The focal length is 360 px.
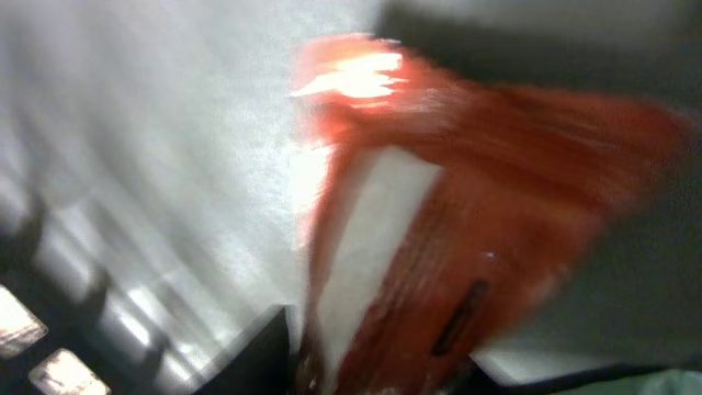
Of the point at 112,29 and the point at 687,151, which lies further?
the point at 112,29

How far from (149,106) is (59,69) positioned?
30mm

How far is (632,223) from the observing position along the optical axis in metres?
0.068

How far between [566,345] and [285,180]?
7.9 cm

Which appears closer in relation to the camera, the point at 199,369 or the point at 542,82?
the point at 542,82

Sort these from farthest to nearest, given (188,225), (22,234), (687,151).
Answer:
1. (22,234)
2. (188,225)
3. (687,151)

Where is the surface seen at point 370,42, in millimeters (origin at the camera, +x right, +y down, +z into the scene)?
(3, -29, 67)

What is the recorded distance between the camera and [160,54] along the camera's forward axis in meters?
0.084

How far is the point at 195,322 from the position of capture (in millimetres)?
135

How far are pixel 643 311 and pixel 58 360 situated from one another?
0.630 ft

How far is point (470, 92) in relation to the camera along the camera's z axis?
64mm

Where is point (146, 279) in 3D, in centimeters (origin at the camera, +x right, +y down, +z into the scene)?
(-7.8, 3.0, 13.2)

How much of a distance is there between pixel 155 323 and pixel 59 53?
0.337 ft

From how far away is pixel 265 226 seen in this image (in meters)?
0.100

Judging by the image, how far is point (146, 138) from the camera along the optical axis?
0.324ft

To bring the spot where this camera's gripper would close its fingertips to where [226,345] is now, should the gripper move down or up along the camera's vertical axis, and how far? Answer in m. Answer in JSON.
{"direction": "down", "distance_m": 0.022}

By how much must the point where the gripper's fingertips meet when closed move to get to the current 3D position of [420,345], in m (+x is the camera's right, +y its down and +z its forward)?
(0.015, -0.003, -0.020)

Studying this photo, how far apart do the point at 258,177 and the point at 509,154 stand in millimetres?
60

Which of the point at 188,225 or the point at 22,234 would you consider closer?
the point at 188,225

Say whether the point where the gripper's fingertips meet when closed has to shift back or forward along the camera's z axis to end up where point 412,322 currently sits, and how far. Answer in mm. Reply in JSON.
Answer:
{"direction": "back", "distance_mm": 19}

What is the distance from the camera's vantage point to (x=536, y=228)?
0.073m

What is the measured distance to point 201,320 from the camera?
0.133 metres

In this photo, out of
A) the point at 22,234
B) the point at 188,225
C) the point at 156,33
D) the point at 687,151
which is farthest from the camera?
the point at 22,234

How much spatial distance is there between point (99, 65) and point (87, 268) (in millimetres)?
89

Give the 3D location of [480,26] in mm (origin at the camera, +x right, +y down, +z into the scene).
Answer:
(22, -29, 60)

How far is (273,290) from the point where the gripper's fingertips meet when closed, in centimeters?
2.9

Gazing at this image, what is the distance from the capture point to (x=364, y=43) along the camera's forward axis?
0.221 feet
